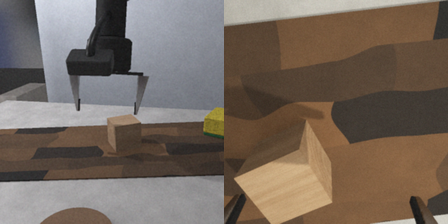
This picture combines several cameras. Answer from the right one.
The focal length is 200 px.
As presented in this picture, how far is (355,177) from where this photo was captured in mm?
204

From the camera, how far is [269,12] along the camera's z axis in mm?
150

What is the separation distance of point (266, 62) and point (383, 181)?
0.163 m

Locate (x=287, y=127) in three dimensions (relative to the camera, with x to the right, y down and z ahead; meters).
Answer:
(-0.045, 0.014, 0.181)

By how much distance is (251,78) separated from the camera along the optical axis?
0.164 m

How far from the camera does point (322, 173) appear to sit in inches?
6.07

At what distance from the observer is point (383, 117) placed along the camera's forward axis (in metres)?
0.182

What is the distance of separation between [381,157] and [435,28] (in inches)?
4.89

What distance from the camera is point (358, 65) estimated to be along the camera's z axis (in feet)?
0.539

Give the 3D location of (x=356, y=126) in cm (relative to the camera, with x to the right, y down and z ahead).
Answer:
(1.9, 1.4, 18.4)

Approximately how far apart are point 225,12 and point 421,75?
0.165m

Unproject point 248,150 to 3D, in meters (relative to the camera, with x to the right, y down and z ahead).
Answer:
(-0.083, 0.037, 0.188)

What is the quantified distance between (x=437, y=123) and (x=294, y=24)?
155 mm

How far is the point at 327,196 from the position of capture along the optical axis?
14.6cm

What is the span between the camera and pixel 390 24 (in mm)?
154

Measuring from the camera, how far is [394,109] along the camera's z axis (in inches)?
7.06
